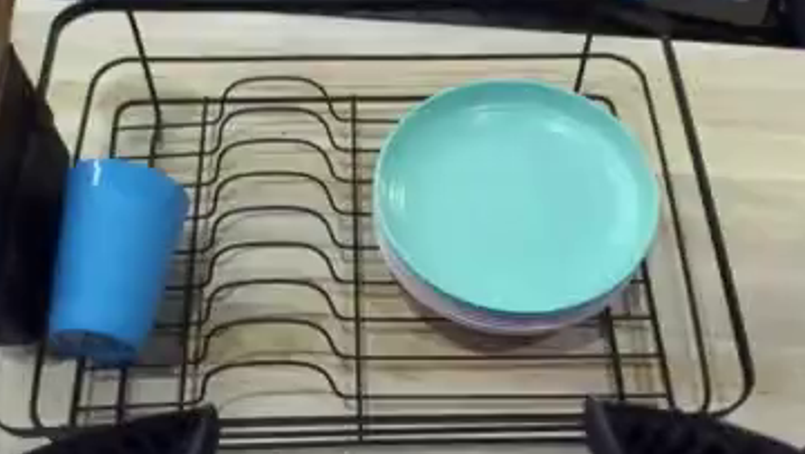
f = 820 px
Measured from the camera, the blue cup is 46 centimeters away.
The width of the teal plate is 18 centimeters.
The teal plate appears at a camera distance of 52 centimeters.
